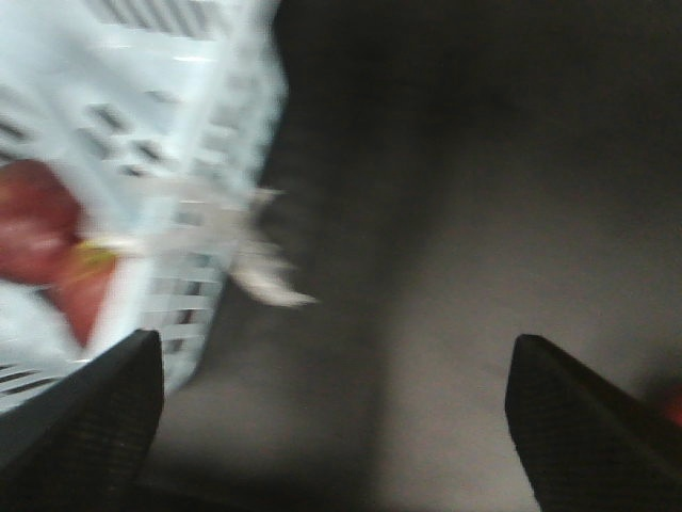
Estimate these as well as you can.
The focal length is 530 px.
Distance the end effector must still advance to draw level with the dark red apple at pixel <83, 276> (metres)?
0.163
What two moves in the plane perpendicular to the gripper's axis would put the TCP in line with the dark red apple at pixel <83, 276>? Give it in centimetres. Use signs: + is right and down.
[-14.0, 5.1]
